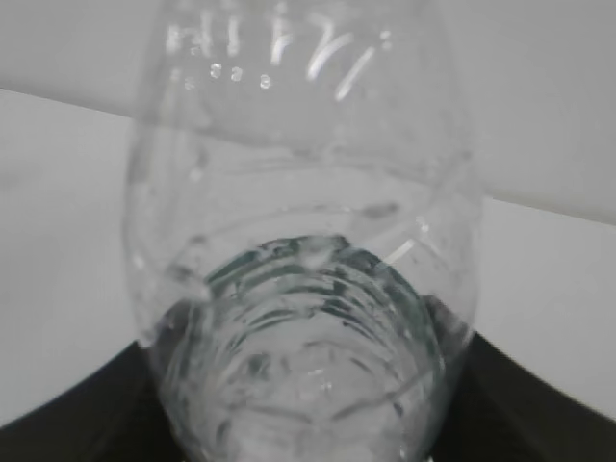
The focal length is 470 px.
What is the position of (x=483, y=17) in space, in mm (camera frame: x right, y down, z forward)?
(138, -156, 378)

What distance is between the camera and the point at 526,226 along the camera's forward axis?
41.2 cm

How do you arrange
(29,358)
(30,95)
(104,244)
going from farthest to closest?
(30,95) > (104,244) > (29,358)

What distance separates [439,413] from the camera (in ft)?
0.320

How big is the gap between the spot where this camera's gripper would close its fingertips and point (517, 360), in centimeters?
22.1

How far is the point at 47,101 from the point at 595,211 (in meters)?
0.620

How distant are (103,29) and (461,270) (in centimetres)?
44.4

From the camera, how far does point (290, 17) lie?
1.358ft

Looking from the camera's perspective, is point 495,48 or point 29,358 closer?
point 29,358

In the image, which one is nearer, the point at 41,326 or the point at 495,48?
the point at 41,326

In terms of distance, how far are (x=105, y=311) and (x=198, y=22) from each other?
273 millimetres

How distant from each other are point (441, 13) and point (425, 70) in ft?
0.148

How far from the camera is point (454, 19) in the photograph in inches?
15.21

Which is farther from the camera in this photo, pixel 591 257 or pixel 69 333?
pixel 591 257

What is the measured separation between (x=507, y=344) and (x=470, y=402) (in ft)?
0.805

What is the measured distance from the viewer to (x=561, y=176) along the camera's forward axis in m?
0.427

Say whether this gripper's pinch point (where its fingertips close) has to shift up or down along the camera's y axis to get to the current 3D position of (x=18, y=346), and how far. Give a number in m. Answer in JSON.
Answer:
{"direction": "down", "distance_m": 0.054}

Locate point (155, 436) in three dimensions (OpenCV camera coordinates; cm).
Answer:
(-2.7, 3.8, 8.2)

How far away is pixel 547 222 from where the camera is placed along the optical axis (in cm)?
41.8

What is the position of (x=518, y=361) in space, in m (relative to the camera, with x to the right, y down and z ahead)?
(0.127, 0.090, 0.290)

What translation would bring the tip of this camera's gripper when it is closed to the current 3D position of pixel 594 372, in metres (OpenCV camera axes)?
(0.170, 0.070, 0.163)

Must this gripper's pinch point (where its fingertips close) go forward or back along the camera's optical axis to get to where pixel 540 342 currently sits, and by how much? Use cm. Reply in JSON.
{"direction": "forward", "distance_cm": 18.2}

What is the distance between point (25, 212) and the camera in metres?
0.396

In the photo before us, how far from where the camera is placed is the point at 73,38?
0.534 metres

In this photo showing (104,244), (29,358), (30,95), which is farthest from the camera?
(30,95)

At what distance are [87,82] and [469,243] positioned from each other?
1.534ft

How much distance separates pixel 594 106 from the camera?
38.6 cm
